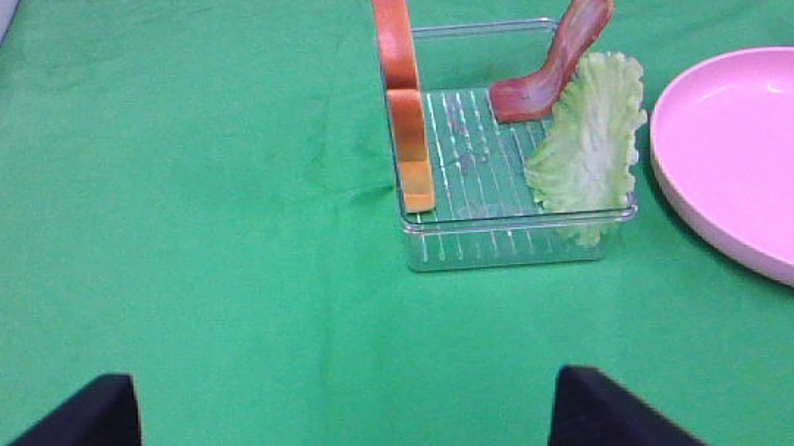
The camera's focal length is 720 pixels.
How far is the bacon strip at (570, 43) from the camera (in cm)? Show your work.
True size ≈ 10.9 cm
Endpoints: (499, 121), (611, 0)
Size in pixels = √((611 − 499)² + (121 − 0)²) = 165 px
Depth = focal length × true size ÷ size in pixels = 720 × 10.9 ÷ 165 = 47.6 cm
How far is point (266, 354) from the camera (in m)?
0.412
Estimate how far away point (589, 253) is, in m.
0.437
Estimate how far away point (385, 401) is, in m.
0.390
